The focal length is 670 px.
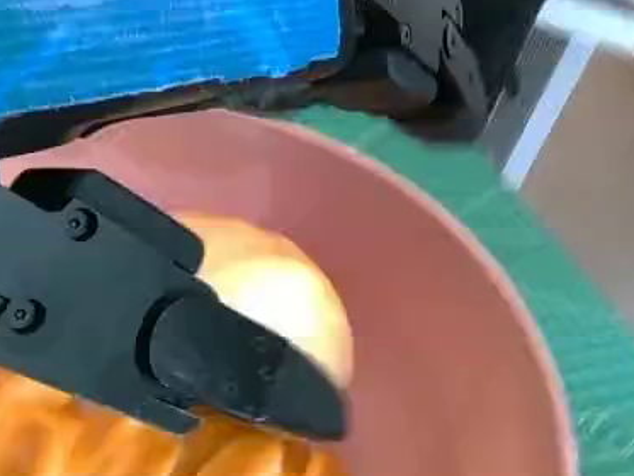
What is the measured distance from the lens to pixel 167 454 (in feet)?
0.56

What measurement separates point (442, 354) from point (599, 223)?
6.214 feet

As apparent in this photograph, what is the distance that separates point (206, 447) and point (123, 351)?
0.296 ft

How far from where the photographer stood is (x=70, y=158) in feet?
0.73

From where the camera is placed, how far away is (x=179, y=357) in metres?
0.10

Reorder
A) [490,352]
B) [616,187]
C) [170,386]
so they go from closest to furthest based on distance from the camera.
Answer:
[170,386] → [490,352] → [616,187]

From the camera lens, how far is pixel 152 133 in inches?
9.22

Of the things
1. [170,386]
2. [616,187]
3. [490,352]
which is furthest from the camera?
[616,187]

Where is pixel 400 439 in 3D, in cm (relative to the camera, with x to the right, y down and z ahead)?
(2.6, 6.2, 21.2)

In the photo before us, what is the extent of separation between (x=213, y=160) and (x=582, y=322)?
0.713 ft

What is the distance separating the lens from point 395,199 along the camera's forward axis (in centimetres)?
23.4

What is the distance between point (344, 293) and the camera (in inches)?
9.69

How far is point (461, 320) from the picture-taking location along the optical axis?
0.700ft

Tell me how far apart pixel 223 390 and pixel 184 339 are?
14 mm

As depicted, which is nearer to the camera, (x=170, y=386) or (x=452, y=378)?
(x=170, y=386)

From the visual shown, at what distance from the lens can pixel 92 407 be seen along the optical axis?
178 mm

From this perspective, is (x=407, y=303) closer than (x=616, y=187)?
Yes

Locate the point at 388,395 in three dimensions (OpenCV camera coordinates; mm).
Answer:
(24, 51, 223)

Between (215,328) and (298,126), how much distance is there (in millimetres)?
148

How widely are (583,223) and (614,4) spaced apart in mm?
1158

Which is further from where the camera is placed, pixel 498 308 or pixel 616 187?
pixel 616 187

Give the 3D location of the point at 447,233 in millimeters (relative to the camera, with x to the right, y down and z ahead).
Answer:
(44, -2, 223)

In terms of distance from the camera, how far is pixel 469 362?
0.21 metres
